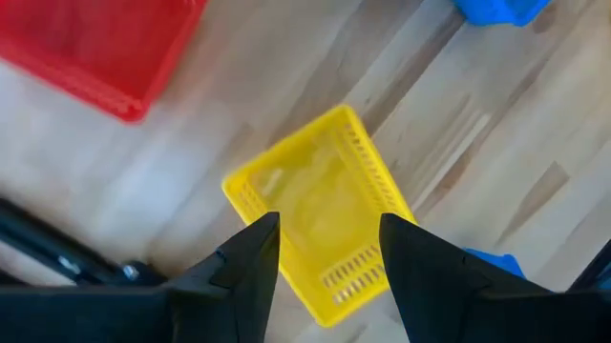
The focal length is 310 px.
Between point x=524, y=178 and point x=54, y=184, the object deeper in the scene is point x=524, y=178.
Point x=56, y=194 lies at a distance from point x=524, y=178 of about 18.2 inches.
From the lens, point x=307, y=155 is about 11.3 inches away.
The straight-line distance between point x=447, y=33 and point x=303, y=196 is 8.2 inches.
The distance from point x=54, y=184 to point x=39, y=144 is 1.4 inches.
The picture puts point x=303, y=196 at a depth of 11.6 inches.
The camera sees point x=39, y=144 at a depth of 10.1 inches.
